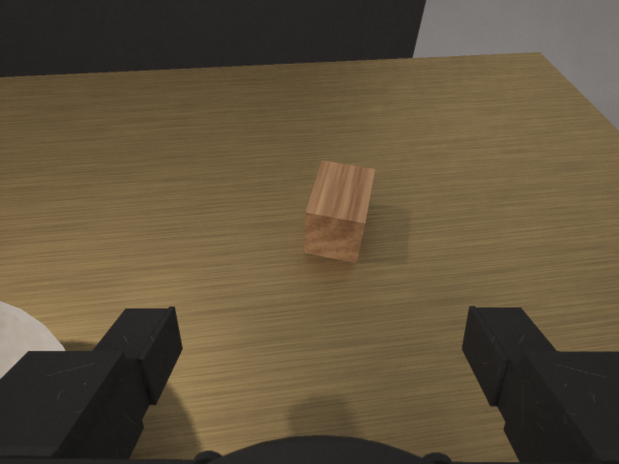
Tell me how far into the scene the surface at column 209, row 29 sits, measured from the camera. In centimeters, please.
61.3 cm
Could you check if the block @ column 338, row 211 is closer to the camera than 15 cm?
nope
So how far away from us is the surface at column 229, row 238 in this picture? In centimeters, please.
22.1 cm
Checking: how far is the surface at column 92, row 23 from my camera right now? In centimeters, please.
58.5 cm
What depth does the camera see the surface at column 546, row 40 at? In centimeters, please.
230.9 cm
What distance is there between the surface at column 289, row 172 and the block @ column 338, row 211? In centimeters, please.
7.7 cm
